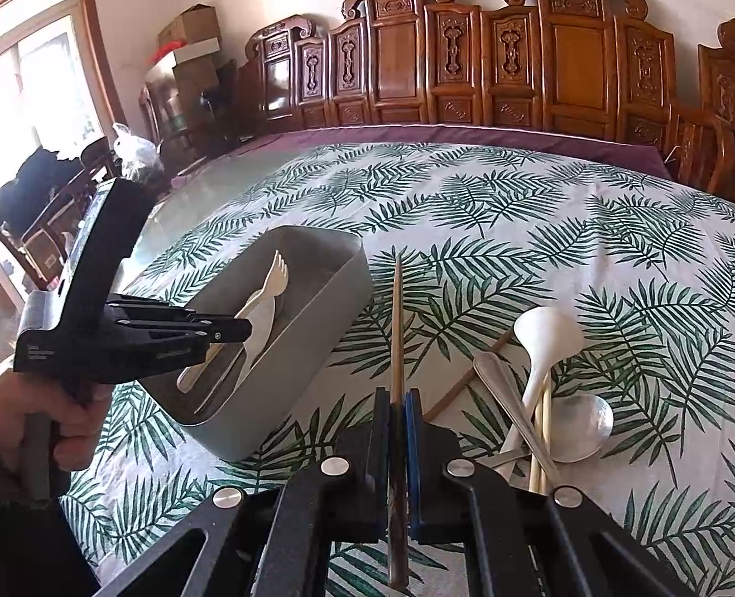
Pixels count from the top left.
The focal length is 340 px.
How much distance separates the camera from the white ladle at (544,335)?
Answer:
It's about 20.9 centimetres away.
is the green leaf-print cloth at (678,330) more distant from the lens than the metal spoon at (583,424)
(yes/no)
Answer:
Yes.
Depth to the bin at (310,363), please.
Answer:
About 25.1 centimetres.
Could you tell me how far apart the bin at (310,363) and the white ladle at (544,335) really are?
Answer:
I'd say 16.9 centimetres.
